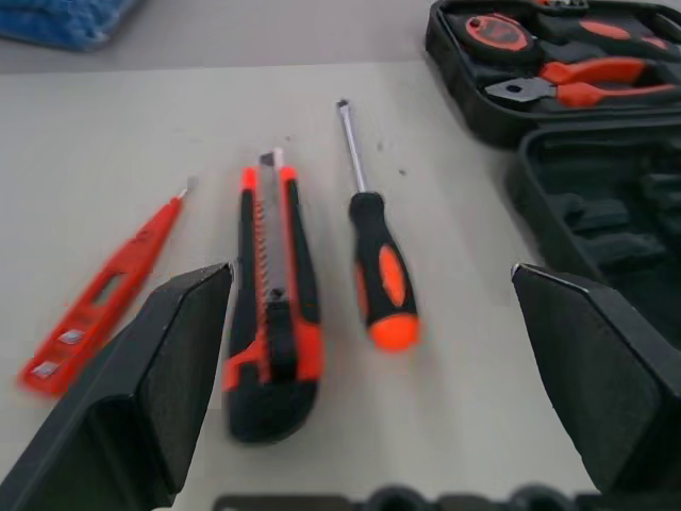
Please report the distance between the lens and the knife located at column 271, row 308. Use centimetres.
18.0 centimetres
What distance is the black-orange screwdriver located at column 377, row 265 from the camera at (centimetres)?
20.3 centimetres
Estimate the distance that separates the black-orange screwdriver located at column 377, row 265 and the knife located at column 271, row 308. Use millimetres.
55 millimetres
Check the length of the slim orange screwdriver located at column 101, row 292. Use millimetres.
107 millimetres
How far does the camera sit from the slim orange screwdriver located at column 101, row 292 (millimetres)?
187 millimetres
